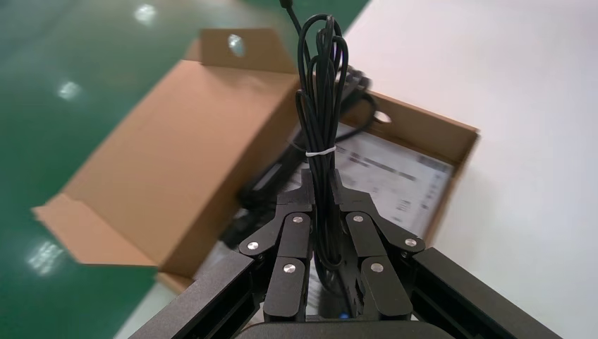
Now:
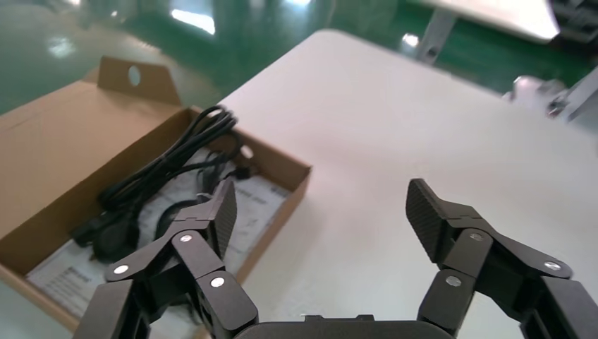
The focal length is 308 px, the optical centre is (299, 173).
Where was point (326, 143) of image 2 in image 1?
[478, 85]
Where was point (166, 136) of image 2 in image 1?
[287, 113]
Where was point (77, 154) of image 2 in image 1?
[205, 150]
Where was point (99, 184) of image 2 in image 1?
[235, 182]
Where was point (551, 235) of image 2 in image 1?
out of view
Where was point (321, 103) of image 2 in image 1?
[459, 28]
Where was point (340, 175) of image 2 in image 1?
[507, 128]
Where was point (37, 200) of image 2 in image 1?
[185, 209]
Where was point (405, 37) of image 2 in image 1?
out of view
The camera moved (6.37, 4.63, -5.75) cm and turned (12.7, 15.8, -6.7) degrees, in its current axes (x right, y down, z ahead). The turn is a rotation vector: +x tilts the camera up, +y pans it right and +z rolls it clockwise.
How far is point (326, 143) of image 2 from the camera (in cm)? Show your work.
Match in image 1: (478, 85)
Lens distortion: small
With the camera's turn undone = (478, 85) rotated by (-12.7, -15.8, 6.7) degrees = (378, 175)
Disparity in x = 378 - 326 = 52 px
Pixels from centre = 378 - 299 = 79 px
Depth = (focal length * move right - pixels from centre * move ahead) / disparity = (308 * 6.37 - 79 * (-5.75)) / 52 = (1961.96 - (-454.25)) / 52 = 2416.21 / 52 = 46.5 cm
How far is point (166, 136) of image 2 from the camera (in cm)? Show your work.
Match in image 1: (287, 113)
Lens distortion: small
With the camera's turn undone = (287, 113) rotated by (-12.7, -15.8, 6.7) degrees = (203, 175)
Disparity in y = 175 - 136 = 39 px
Pixels from centre = 175 - 173 = 2 px
Depth = (focal length * move down - pixels from centre * move ahead) / disparity = (308 * 4.63 - 2 * (-5.75)) / 39 = (1426.04 - (-11.5)) / 39 = 1437.54 / 39 = 36.9 cm
